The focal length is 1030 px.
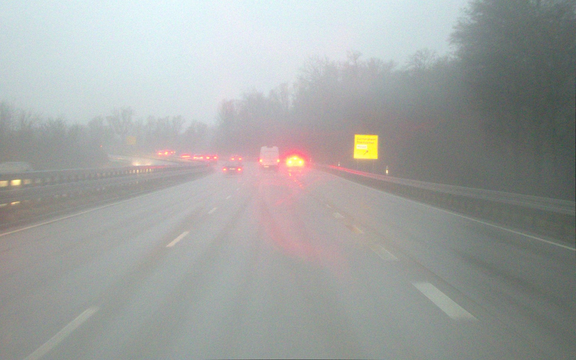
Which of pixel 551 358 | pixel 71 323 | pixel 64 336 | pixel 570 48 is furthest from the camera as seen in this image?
pixel 570 48

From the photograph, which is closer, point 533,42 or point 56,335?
point 56,335

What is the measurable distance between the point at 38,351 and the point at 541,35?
31752mm

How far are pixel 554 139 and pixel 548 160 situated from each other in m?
4.58

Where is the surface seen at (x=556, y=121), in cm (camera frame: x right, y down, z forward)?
(985, -198, 3751)

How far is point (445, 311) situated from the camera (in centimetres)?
1075

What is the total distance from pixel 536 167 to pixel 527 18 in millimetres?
11830

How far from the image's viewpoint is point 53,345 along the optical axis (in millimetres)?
8465

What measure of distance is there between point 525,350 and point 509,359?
0.50 meters

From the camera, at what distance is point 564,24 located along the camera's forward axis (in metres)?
37.1

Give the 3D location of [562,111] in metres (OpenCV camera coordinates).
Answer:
(10.05, -2.35, 37.45)

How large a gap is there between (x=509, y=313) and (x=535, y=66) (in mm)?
28267

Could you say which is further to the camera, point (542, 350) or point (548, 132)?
point (548, 132)

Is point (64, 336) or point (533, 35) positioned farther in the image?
point (533, 35)

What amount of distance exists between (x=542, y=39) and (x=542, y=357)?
101 feet

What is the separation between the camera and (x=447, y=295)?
1209cm

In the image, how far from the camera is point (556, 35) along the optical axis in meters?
36.9

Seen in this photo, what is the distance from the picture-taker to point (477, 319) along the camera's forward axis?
406 inches

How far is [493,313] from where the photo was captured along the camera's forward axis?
34.8 ft

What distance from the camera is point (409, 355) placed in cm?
830

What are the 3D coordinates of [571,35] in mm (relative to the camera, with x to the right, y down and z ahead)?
(8444, -4124, 30392)

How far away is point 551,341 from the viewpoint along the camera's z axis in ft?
29.7

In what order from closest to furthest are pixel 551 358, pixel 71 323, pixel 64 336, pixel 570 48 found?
pixel 551 358
pixel 64 336
pixel 71 323
pixel 570 48
